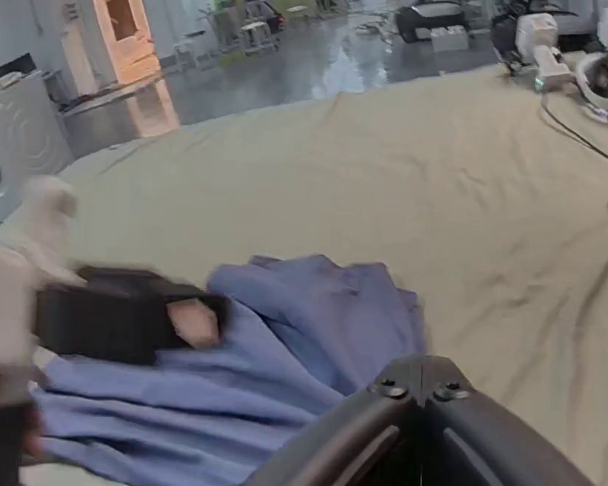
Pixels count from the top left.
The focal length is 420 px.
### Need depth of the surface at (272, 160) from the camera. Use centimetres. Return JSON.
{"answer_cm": 90.3}

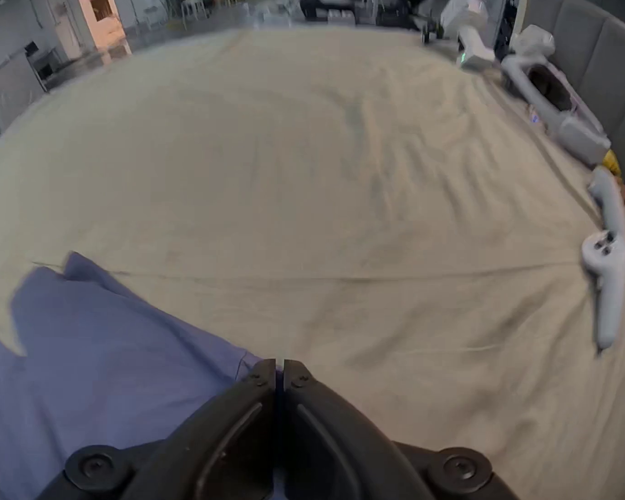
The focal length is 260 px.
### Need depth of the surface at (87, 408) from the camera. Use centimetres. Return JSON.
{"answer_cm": 10.2}

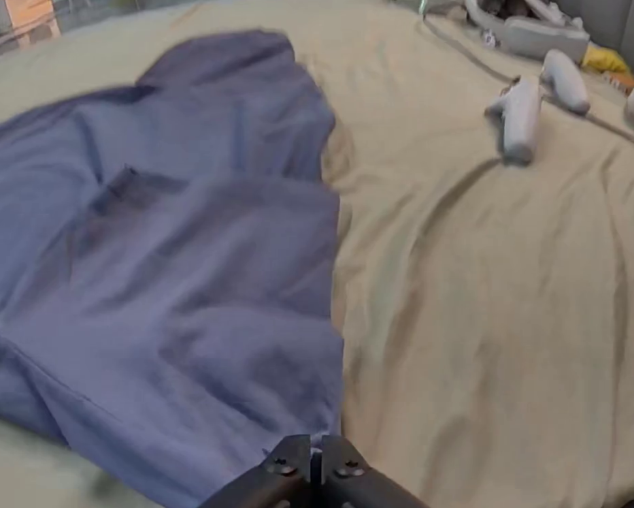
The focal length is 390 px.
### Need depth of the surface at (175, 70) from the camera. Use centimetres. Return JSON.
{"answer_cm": 41.1}

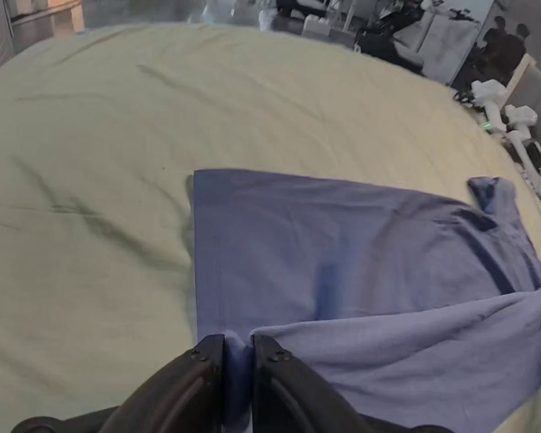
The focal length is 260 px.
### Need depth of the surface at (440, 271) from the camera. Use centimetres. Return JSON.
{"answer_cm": 25.9}

